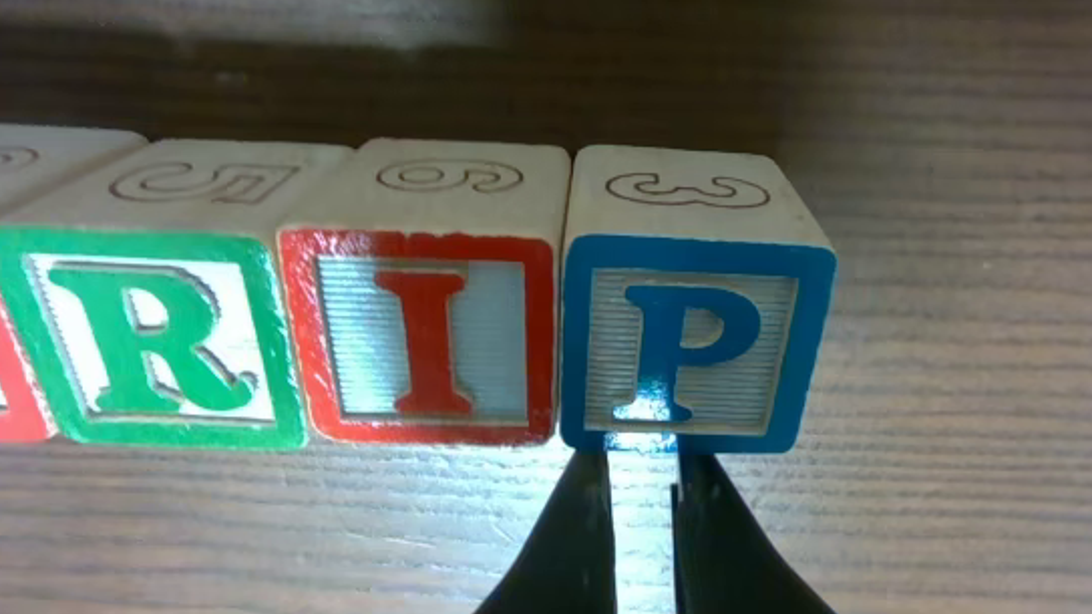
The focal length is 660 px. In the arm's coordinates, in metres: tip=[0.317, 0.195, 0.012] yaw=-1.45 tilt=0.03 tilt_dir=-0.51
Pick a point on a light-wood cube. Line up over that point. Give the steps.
Light-wood cube: pixel (131, 260)
Going straight down, the gripper lands at: (620, 397)
Error right in the image: about -0.052 m
Error up in the image: about 0.041 m
Image right, in the arm's axes = (cos(yaw), sin(yaw)) = (cos(-1.45), sin(-1.45)) = (0.121, -0.993)
Image up, in the arm's axes = (-sin(yaw), cos(yaw)) = (0.993, 0.121)
Move = error right * image right + error up * image up = -0.052 * (0.121, -0.993) + 0.041 * (0.993, 0.121) = (0.034, 0.057) m
Goal = tip + move = (0.317, 0.195) + (0.034, 0.057) = (0.351, 0.252) m
Distance to move = sqrt(0.034^2 + 0.057^2) = 0.066 m
Lined up before moving (within 0.02 m)? 0.066 >= 0.02, so no
